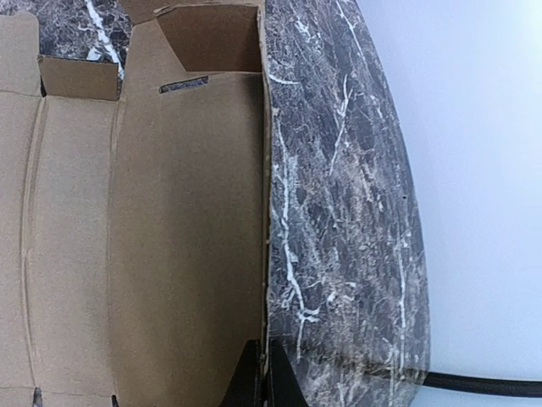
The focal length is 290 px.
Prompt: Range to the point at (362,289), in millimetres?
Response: 336

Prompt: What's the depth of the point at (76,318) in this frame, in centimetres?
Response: 13.0

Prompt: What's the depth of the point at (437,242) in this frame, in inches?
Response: 20.4

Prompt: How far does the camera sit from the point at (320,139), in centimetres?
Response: 30.8

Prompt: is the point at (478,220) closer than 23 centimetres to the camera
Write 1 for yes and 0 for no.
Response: 0

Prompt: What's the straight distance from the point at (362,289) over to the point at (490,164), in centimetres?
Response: 34.7

